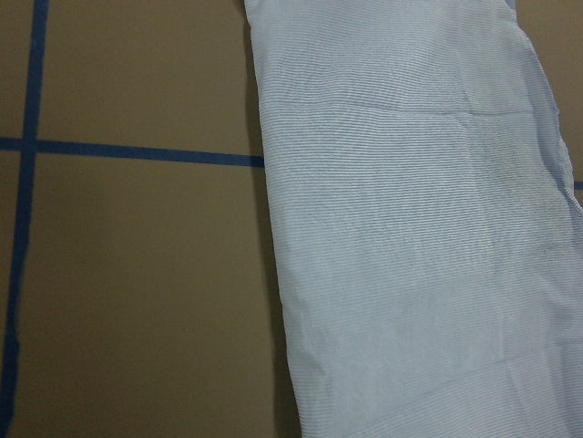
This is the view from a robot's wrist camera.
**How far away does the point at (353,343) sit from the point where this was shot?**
34.0cm

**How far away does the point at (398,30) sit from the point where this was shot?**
42.0cm

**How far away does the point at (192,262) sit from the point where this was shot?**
33.3cm

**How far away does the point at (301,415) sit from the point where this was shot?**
32.9cm

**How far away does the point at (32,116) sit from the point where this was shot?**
31.0cm

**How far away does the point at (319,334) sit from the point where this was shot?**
33.3cm

